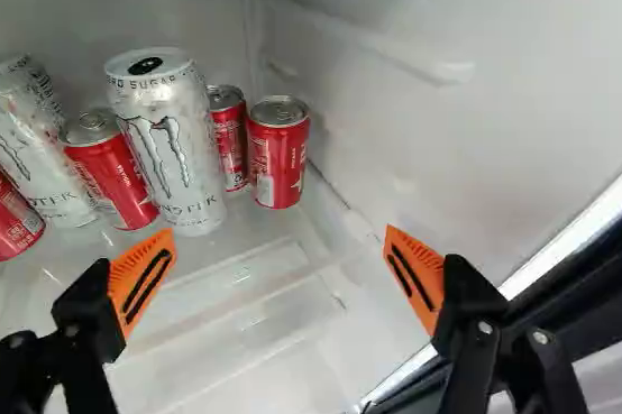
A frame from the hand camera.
closest to cam between the silver can at (157,89) and the fridge at (446,30)?
The fridge.
Does a 120 millimetres opening suffice to grasp the silver can at (157,89) across its width?
Yes.
Quick check: width of the red can at (280,120)? A rough figure will do.
51 millimetres.
How far into the scene is the red can at (280,120), counting from the camera? A rough figure will do.
225 millimetres.
Distance, the red can at (280,120) to the silver can at (157,89)? A rough figure will do.
97 millimetres.
Actual length of the silver can at (157,89), please. A rough figure will do.
159 millimetres.
